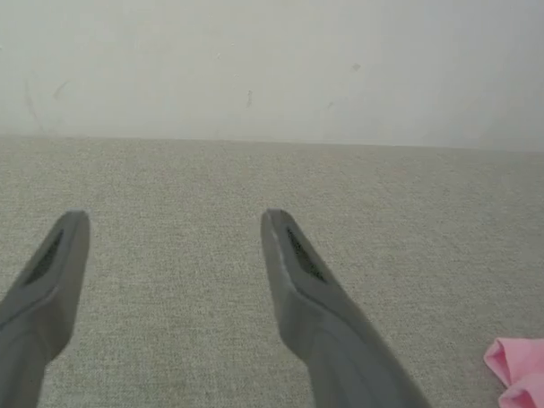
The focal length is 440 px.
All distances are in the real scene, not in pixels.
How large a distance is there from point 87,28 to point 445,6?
1.351 ft

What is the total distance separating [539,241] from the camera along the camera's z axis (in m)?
0.344

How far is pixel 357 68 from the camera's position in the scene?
1.826ft

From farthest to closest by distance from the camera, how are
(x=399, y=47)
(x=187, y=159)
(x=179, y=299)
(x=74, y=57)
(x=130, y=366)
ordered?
(x=399, y=47) > (x=74, y=57) > (x=187, y=159) > (x=179, y=299) > (x=130, y=366)

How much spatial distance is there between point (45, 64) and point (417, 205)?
1.334 ft

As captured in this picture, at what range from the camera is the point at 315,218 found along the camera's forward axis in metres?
0.316

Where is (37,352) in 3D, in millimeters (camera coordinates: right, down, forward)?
(-40, 25, 71)

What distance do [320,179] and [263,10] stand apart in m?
0.232

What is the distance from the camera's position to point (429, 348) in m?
0.240

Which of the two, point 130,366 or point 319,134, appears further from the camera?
point 319,134

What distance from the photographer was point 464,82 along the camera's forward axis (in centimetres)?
60.9

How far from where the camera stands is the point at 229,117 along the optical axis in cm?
55.5

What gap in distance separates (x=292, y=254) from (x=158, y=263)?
0.172m

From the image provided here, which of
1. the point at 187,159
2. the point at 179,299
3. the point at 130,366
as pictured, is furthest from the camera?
the point at 187,159

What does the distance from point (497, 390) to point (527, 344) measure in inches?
1.16

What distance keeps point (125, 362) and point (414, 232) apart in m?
0.209

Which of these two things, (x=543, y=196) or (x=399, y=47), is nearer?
(x=543, y=196)

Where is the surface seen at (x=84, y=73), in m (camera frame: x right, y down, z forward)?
(-0.216, -0.150, 0.474)

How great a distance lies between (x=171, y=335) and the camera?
213mm

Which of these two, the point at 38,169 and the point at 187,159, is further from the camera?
the point at 187,159

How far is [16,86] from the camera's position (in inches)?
18.21

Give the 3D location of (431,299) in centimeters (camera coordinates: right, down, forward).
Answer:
(8.5, 5.2, 26.9)

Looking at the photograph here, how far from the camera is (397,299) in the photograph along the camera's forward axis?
0.866 ft
